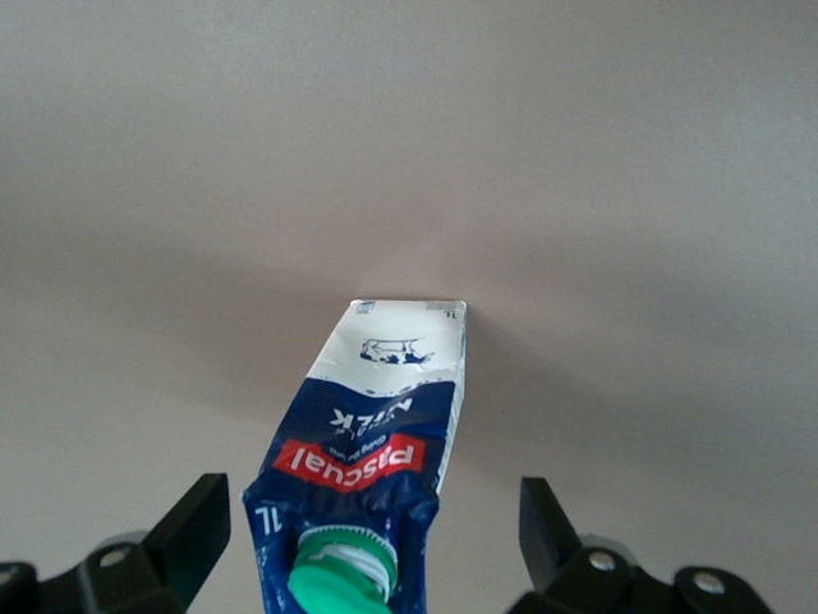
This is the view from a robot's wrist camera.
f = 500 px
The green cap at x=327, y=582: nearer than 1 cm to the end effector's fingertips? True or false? false
